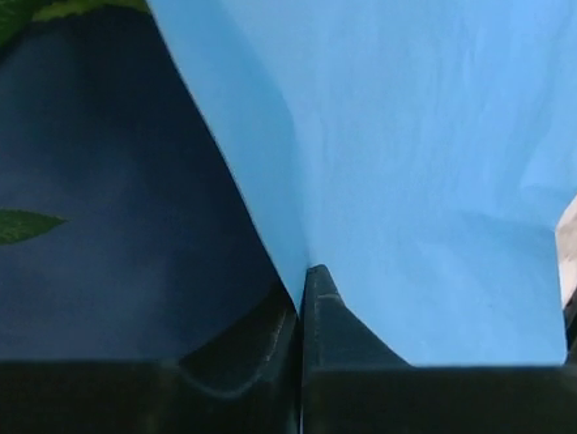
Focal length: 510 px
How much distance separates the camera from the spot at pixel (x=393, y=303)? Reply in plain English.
Maybe 7.7 in.

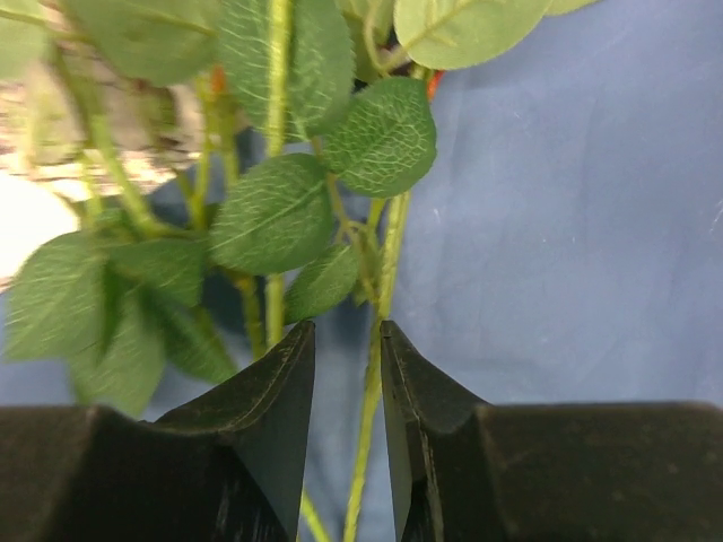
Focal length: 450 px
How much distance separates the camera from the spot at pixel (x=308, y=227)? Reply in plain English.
Maybe 4.7 in.

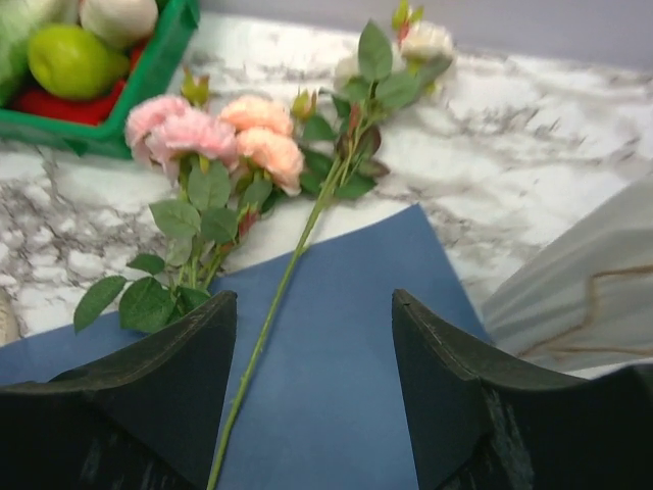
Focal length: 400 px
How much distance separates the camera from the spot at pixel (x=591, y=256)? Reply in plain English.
Maybe 7.4 in.

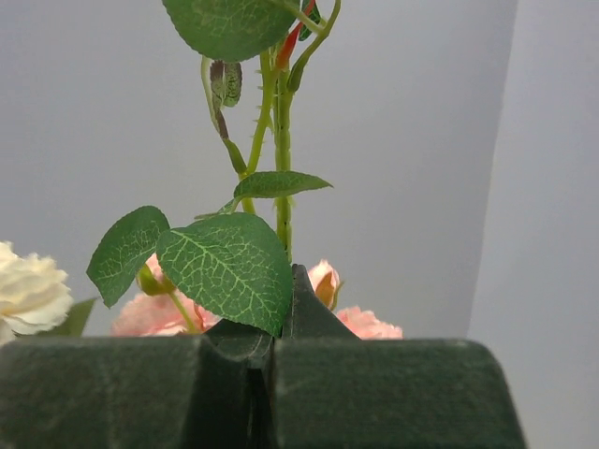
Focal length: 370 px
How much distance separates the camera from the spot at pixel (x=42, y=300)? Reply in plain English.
Maybe 6.8 in.

